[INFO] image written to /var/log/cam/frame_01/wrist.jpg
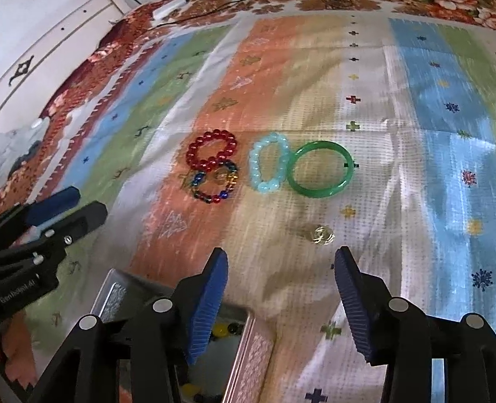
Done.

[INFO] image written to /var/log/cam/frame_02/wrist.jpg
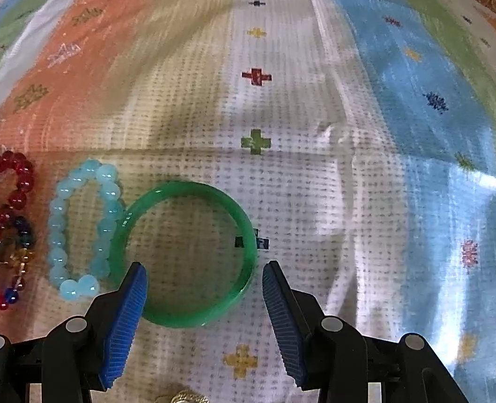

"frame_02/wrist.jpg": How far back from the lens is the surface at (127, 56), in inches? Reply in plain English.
Estimated at 7.9 inches.
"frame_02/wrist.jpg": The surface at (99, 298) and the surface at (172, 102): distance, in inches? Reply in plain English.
The distance is about 5.2 inches.
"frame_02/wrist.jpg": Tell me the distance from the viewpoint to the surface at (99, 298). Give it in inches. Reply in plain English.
About 3.4 inches.
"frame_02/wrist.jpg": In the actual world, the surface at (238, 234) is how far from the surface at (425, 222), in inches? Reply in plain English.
Close to 4.2 inches.
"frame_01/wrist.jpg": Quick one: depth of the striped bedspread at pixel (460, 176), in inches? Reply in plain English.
8.7 inches or so.
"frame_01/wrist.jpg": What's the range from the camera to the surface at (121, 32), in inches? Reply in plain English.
Looks like 33.0 inches.
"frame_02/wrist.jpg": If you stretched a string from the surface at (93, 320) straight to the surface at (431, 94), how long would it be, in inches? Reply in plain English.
Close to 10.1 inches.
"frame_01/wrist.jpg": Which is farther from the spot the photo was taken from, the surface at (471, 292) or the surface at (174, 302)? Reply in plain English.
The surface at (471, 292), I'd say.
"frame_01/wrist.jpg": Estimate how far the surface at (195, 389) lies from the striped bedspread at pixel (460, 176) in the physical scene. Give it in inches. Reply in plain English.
Roughly 13.4 inches.
